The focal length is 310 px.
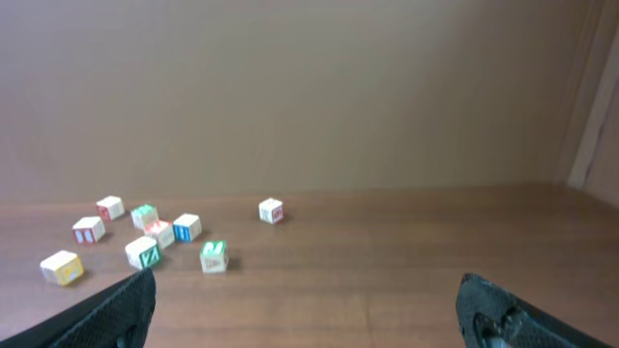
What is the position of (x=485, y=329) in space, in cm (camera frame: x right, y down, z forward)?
(4.7, 4.1, 8.1)

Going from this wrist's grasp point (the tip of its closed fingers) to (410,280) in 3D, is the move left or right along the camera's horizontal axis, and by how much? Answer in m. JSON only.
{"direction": "right", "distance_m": 0.131}

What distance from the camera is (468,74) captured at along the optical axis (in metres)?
0.577

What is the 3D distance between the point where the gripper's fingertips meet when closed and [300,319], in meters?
0.276

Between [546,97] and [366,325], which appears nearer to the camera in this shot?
[366,325]

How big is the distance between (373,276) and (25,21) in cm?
68.8

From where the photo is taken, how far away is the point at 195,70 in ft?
1.829

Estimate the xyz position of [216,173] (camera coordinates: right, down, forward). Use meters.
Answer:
(-0.182, 0.001, 0.632)

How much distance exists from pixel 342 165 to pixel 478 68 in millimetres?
307

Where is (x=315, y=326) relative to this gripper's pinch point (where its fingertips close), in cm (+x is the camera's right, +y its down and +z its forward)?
(1.0, 12.8, 23.7)

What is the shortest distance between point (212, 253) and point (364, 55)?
416 mm

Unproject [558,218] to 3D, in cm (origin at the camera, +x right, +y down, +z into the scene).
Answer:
(42.0, 7.7, 51.8)

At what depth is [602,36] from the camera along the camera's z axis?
55.9cm

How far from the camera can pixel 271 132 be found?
1.984ft

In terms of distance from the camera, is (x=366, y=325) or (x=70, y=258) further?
(x=70, y=258)

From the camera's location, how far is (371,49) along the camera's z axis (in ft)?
1.822

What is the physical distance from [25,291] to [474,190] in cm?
74.1

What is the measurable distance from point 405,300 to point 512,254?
7.42 inches

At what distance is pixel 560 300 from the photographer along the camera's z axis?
0.355 m

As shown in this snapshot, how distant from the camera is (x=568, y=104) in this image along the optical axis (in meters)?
0.601

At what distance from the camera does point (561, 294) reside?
36.2cm

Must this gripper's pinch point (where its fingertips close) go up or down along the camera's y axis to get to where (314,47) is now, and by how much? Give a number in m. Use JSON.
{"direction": "up", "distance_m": 0.255}

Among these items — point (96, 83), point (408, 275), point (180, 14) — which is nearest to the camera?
point (408, 275)

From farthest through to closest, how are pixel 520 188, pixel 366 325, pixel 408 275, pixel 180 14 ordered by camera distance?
pixel 520 188, pixel 180 14, pixel 408 275, pixel 366 325

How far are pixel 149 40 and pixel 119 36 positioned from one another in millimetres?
50

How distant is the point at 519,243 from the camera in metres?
0.458

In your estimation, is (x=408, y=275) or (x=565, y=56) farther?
(x=565, y=56)
